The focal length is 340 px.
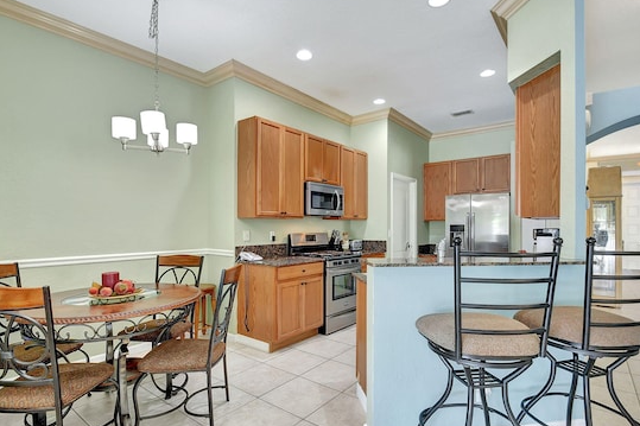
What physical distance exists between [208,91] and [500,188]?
4.55 meters

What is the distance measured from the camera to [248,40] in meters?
3.29

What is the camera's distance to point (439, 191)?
240 inches

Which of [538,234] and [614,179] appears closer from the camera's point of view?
[538,234]

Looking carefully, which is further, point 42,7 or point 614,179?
point 614,179

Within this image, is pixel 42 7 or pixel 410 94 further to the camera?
pixel 410 94

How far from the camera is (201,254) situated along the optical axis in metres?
3.97

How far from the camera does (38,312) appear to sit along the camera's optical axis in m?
1.84

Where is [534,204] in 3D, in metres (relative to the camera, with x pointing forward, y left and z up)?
(2.45, -1.53, 0.06)

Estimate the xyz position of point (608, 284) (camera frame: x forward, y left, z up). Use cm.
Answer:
(574, -482, -120)

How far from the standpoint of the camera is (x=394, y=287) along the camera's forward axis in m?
1.98

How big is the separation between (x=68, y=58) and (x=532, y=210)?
399 centimetres

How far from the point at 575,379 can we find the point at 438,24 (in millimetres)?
2800

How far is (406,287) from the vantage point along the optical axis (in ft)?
6.51

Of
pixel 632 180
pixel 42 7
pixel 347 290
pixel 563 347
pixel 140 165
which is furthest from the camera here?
pixel 632 180

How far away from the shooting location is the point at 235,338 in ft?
12.4

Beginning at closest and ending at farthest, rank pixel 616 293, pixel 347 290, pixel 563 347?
pixel 563 347 < pixel 347 290 < pixel 616 293

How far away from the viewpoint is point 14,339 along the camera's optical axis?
2.75 meters

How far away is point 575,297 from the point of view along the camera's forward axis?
206 cm

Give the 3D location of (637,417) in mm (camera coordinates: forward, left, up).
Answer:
(2292, -2126, -1372)

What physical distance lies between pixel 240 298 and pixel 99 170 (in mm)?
1856

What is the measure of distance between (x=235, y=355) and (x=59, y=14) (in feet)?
11.1

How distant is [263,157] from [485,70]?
104 inches
